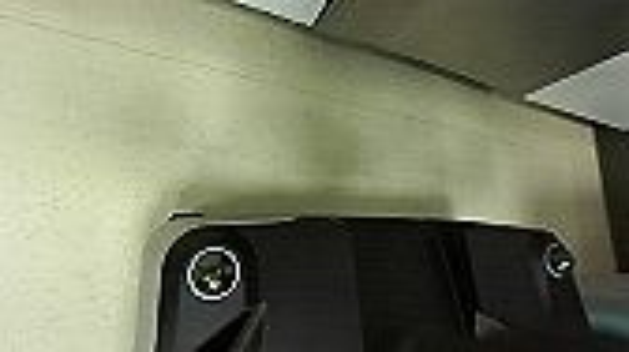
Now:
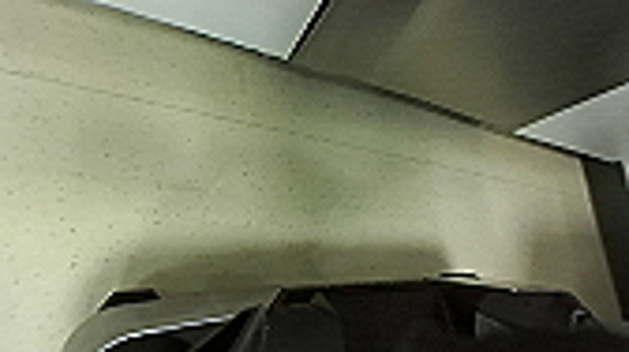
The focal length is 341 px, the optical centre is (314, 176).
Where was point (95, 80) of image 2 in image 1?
[148, 44]
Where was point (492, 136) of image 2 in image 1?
[503, 102]
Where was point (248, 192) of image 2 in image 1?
[277, 144]
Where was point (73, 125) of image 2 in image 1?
[132, 82]
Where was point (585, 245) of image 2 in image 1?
[589, 208]
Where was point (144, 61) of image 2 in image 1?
[187, 27]
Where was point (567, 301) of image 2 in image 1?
[545, 237]
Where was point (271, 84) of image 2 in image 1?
[297, 49]
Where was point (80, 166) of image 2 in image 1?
[139, 117]
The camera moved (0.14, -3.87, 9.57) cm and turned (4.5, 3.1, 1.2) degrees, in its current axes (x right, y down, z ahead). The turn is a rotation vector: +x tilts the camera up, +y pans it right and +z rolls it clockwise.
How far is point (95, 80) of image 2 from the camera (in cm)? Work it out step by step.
Same point in image 1: (148, 44)
Lens distortion: small
With the camera's turn undone = (148, 44) rotated by (-4.5, -3.1, -1.2) degrees = (127, 74)
Parallax in x = 127 − 95 = 32 px
Pixels from centre = 127 − 314 = -187 px
Depth = (focal length × move right − pixels from centre × move ahead) ÷ parallax = (341 × 0.14 − (-187) × 9.57) ÷ 32 = (47.74 − (-1789.59)) ÷ 32 = 1837.33 ÷ 32 = 57.4 cm
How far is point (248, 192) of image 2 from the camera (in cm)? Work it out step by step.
Same point in image 1: (277, 144)
Lens distortion: small
With the camera's turn undone = (277, 144) rotated by (-4.5, -3.1, -1.2) degrees = (258, 172)
Parallax in y = 172 − 192 = -20 px
Pixels from centre = 172 − 176 = -4 px
Depth = (focal length × move down − pixels from centre × move ahead) ÷ parallax = (341 × (-3.87) − (-4) × 9.57) ÷ (-20) = (-1319.67 − (-38.28)) ÷ (-20) = -1281.39 ÷ (-20) = 64.1 cm
